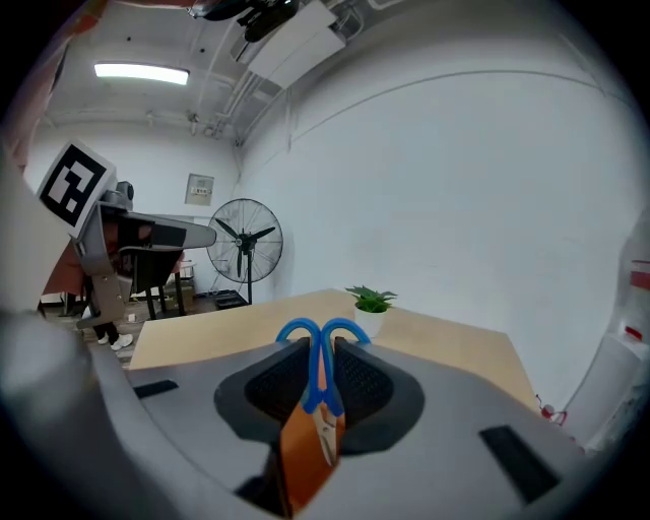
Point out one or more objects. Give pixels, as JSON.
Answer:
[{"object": "scissors", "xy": [318, 376]}]

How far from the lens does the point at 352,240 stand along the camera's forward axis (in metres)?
0.889

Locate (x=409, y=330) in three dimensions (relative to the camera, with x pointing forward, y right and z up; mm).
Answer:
(486, 307, -244)

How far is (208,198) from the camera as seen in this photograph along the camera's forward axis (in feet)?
6.975

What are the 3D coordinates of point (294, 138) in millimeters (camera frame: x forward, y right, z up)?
(1258, -299, 1228)

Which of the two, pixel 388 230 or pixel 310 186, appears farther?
pixel 310 186

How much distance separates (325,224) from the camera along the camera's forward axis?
1031 millimetres

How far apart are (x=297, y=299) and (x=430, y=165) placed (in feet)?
3.048

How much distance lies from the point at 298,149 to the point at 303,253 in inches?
38.16

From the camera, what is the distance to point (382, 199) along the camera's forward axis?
74.9 centimetres

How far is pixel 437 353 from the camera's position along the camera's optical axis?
0.343 m

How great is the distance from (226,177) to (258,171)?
1.039 meters

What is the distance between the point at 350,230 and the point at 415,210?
0.376m

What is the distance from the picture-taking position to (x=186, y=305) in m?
1.815

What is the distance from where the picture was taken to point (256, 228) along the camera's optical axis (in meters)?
1.246

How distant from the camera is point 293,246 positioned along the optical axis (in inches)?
50.66

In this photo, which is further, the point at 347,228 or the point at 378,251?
the point at 347,228

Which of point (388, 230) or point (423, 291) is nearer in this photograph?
point (423, 291)
